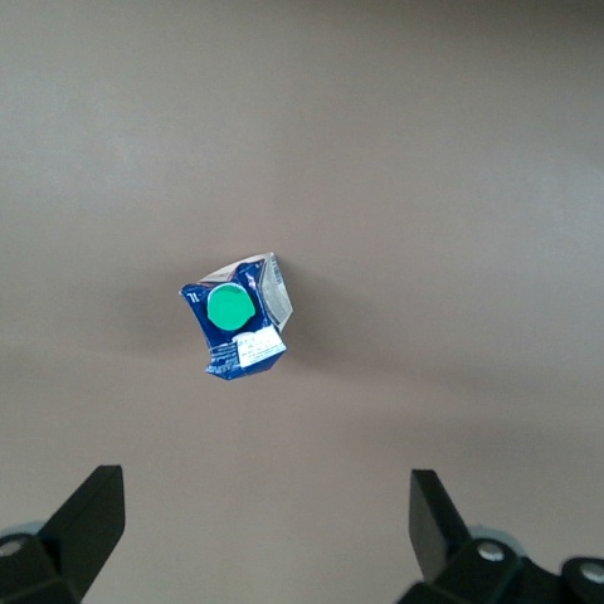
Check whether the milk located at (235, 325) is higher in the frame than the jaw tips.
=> Yes.
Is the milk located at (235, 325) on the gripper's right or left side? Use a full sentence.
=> The milk located at (235, 325) lies to the gripper's left.
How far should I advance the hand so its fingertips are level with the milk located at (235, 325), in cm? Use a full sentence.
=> Depth-wise, along the approach, the milk located at (235, 325) lies in front of the fingers by 18.3 cm.
